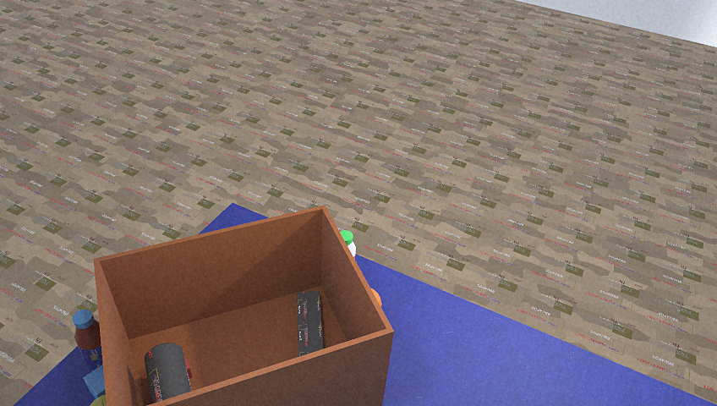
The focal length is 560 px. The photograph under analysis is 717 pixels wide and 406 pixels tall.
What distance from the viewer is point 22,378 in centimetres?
197.1

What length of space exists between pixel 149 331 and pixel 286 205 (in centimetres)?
168.6

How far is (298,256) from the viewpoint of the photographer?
1.085m

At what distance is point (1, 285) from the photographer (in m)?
2.271

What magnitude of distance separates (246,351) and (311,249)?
0.225m

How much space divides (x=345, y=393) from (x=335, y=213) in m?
1.826

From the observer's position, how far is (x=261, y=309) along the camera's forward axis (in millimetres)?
1116

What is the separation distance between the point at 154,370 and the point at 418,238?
1811 millimetres

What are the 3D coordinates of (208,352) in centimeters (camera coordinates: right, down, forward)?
(-27.9, 27.7, 103.6)

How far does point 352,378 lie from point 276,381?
136mm

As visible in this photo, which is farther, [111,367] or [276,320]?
[276,320]

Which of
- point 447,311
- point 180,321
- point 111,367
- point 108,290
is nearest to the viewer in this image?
point 111,367

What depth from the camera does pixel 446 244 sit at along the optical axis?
2.582 metres

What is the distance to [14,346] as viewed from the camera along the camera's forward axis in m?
2.065

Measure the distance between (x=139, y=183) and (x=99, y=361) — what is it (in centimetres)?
197.8

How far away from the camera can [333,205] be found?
8.997 feet

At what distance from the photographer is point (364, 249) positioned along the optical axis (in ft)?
8.300

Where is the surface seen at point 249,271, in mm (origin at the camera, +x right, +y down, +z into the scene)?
(-208, 131, 1057)

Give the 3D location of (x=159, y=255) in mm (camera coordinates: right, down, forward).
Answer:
(-337, 88, 944)

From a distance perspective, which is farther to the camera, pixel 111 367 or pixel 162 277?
pixel 162 277

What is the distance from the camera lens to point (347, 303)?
100.5 cm

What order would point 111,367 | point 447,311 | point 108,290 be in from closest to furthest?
point 111,367, point 108,290, point 447,311

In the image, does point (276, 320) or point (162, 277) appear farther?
point (276, 320)
